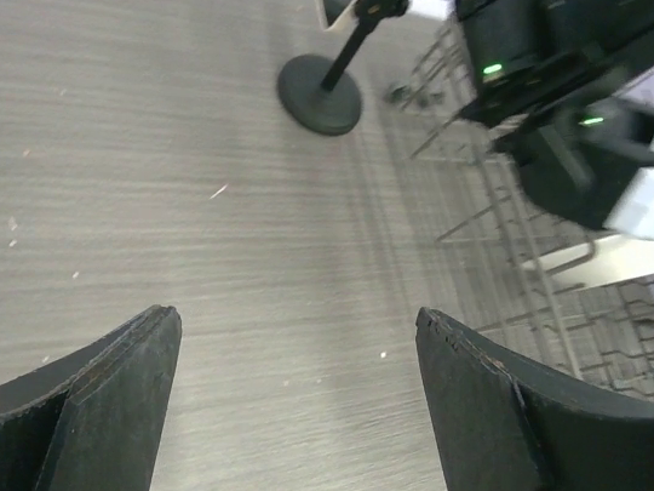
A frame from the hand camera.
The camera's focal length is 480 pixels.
### I'd like to know the distance between the point at (378, 412) and the point at (448, 125). Use millimeters.
I'd say 408 millimeters.

### What depth does the camera see the point at (206, 201) at in millimeters?
About 473 millimeters.

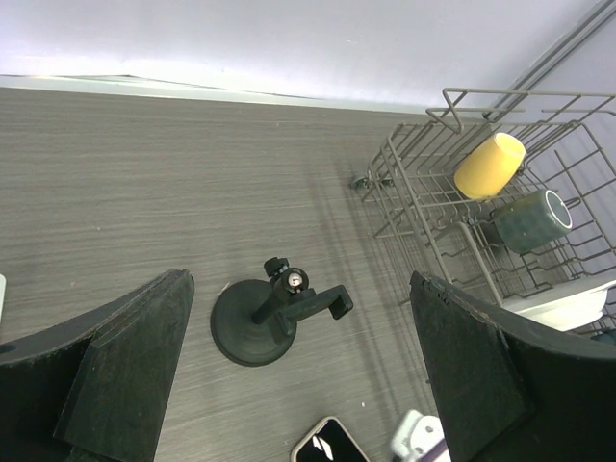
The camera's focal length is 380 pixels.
### I'd like to know the distance between the point at (166, 240) and the point at (204, 348). Use millimeters.
I'd say 152 millimeters.

### What depth does the camera see the point at (93, 233) at in millimeters?
About 473 millimeters.

